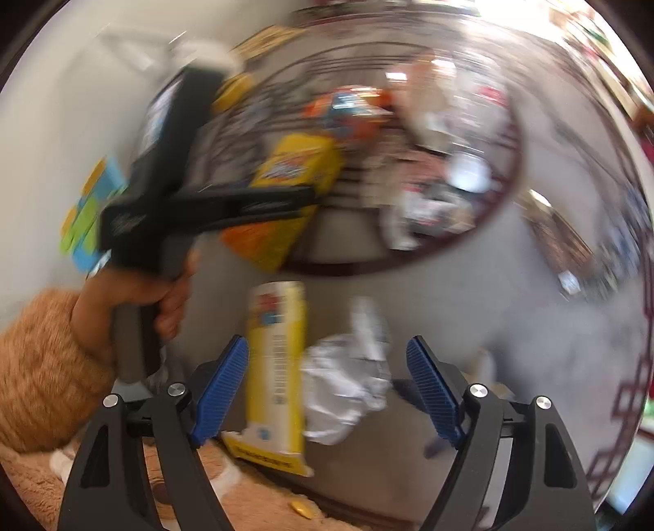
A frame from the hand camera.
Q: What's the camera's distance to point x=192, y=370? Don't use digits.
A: Nine inches.
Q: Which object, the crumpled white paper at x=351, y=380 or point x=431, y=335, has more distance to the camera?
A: Point x=431, y=335.
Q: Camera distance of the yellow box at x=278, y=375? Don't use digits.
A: Six inches.
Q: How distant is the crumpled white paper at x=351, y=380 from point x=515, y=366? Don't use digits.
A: Five inches.
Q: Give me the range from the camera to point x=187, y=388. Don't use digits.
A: Three inches.
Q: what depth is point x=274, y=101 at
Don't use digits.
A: Twelve inches.
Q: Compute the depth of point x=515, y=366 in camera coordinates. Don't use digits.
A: Six inches.
